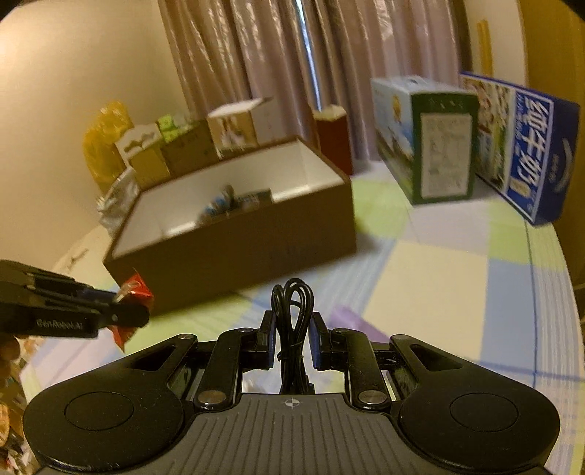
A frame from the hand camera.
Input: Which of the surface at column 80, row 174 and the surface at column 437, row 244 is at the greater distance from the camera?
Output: the surface at column 80, row 174
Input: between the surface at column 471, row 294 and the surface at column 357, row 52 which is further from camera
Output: the surface at column 357, row 52
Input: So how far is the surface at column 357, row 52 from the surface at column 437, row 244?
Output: 47.4 inches
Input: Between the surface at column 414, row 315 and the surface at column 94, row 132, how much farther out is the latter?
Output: 34.1 inches
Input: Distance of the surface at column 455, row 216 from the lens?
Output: 16.1 inches
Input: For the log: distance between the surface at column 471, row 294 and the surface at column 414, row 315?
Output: 3.4 inches
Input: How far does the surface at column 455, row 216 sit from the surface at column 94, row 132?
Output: 67.8 inches
